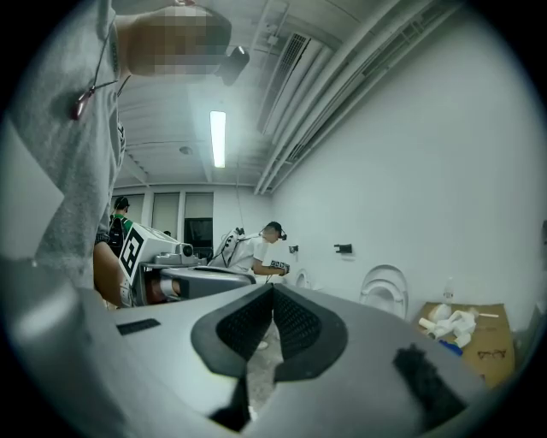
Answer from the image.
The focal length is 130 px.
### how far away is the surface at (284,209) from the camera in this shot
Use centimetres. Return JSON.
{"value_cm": 265.0}

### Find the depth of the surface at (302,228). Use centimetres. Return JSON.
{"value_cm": 202.0}

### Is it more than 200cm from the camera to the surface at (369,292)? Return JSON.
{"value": false}

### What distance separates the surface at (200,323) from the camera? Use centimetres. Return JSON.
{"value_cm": 4.9}

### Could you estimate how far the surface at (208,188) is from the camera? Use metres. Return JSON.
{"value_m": 2.875}

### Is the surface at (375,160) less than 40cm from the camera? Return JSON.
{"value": false}

